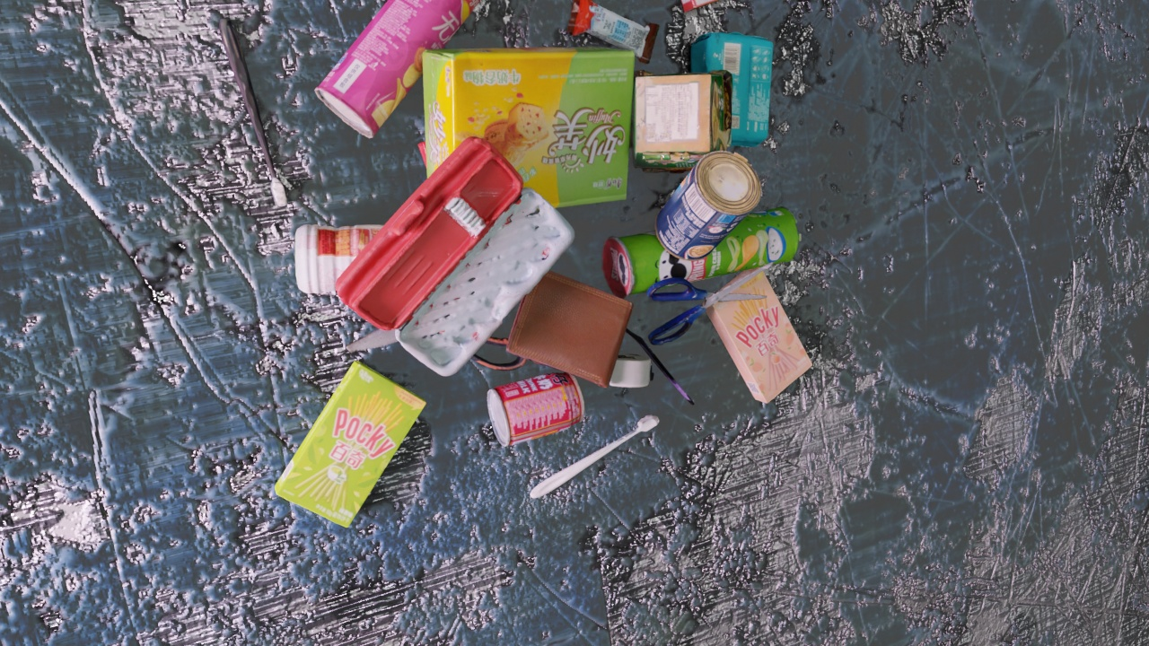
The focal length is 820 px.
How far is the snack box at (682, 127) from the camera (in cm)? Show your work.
Endpoints: (683, 74), (683, 171)
Physical span ≈ 10.5 cm
Apparent span = 171 − 74 = 97 px
Distance = focal length × physical span ÷ apparent span = 820 × 10.5 ÷ 97 = 88.8 cm
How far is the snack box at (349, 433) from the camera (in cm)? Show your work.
Endpoints: (390, 380), (309, 510)
Physical span ≈ 16.1 cm
Apparent span = √((390 − 309)² + (510 − 380)²) = 153 px
Distance = focal length × physical span ÷ apparent span = 820 × 16.1 ÷ 153 = 86.3 cm
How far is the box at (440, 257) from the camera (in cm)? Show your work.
Endpoints: (513, 166), (351, 351)
Physical span ≈ 23.6 cm
Apparent span = √((513 − 351)² + (351 − 166)²) = 246 px
Distance = focal length × physical span ÷ apparent span = 820 × 23.6 ÷ 246 = 78.7 cm
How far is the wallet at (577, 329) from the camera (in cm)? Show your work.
Endpoints: (518, 307), (621, 344)
Physical span ≈ 12.0 cm
Apparent span = √((621 − 518)² + (344 − 307)²) = 109 px
Distance = focal length × physical span ÷ apparent span = 820 × 12.0 ÷ 109 = 90.3 cm
